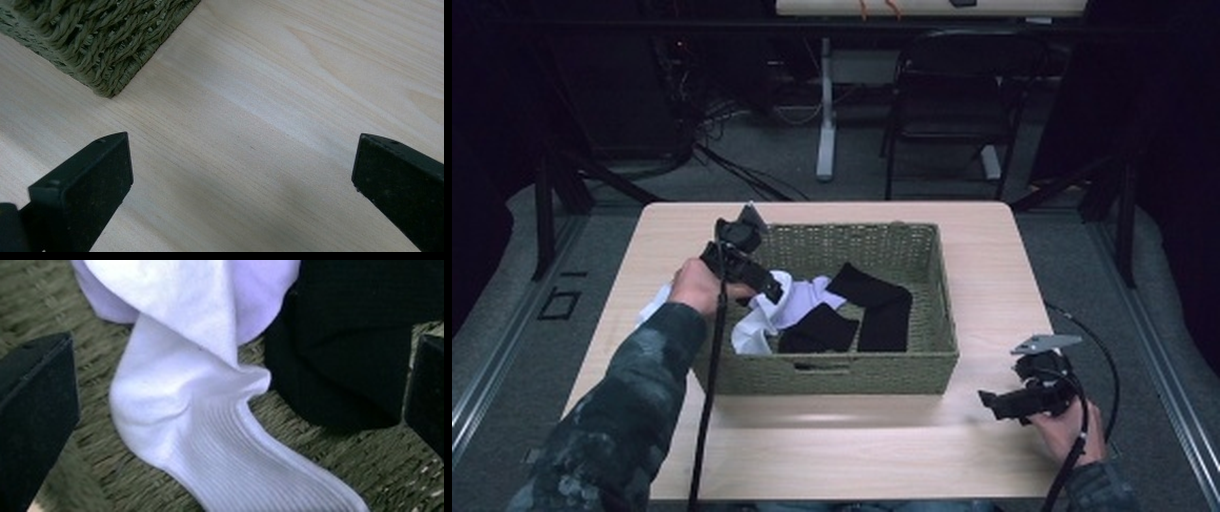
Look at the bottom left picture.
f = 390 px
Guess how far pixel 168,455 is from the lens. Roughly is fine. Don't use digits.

eight inches

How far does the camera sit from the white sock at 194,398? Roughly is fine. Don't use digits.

eight inches

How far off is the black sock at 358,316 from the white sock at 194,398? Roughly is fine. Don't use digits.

four inches

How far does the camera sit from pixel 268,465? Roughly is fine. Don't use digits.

seven inches

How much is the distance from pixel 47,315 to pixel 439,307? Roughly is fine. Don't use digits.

eight inches

